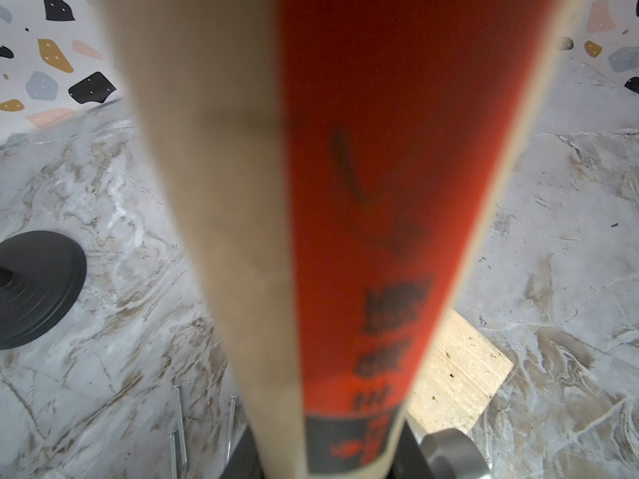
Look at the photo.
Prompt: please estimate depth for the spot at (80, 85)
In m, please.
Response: 0.390 meters

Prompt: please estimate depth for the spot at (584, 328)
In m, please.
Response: 0.240 meters

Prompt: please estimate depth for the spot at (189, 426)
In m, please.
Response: 0.207 meters

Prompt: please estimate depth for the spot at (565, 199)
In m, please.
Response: 0.303 meters

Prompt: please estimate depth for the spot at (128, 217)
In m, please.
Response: 0.295 meters

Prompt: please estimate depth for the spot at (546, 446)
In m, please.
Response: 0.202 meters

